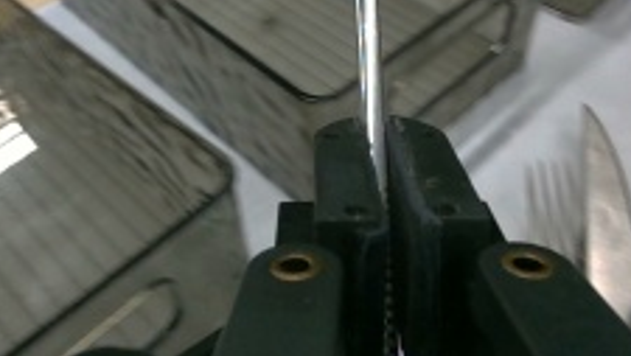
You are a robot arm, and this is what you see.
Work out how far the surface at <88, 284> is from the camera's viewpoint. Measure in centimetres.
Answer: 25.1 cm.
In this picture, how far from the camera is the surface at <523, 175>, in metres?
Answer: 0.273 m.
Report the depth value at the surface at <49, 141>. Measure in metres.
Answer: 0.303 m.
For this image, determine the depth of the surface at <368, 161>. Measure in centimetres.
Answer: 9.4 cm.
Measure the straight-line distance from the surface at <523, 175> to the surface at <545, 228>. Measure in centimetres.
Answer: 2.9 cm.
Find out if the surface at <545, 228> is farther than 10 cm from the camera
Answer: Yep.
